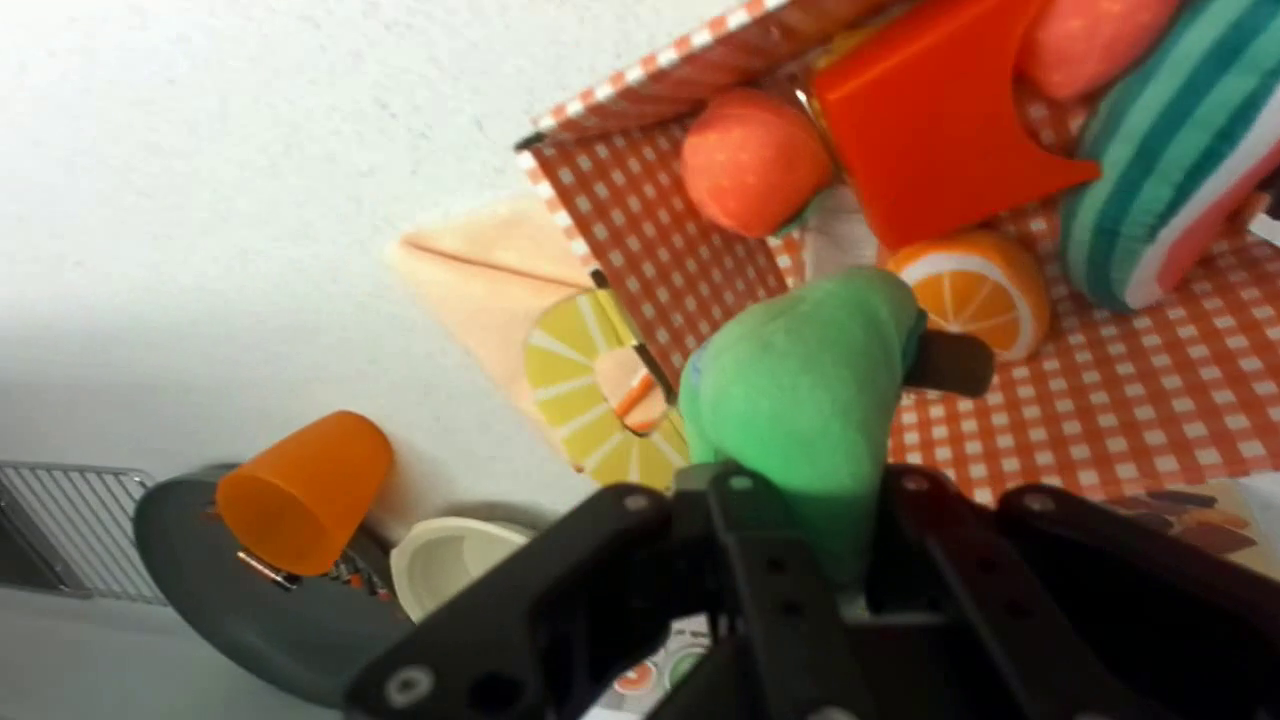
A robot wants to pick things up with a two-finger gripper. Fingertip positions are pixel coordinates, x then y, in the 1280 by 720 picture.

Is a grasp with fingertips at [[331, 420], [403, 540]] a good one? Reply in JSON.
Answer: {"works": false, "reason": "slips"}

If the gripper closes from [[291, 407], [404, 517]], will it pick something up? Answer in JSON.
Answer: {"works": false, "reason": "slips"}

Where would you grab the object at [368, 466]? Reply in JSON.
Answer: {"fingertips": [[255, 439], [370, 534]]}

